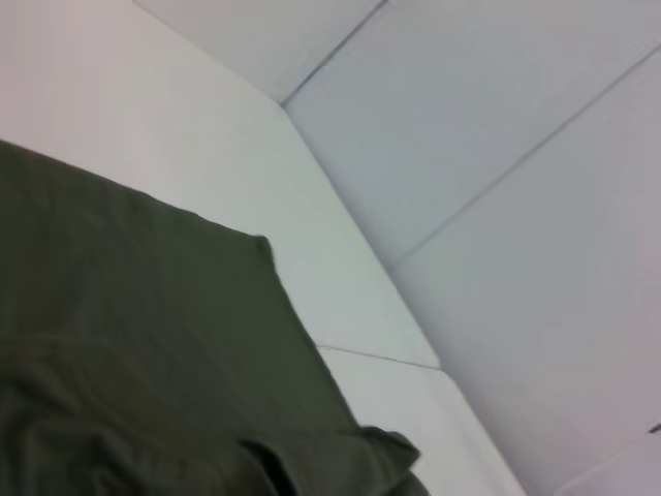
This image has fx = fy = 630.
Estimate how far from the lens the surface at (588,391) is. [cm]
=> 78.4 cm
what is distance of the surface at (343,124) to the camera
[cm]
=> 104.2 cm
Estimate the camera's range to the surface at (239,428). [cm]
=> 41.8 cm
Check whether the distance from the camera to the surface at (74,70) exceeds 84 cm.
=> no
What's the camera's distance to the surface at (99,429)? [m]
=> 0.329 m
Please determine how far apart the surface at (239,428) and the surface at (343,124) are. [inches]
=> 28.0 in
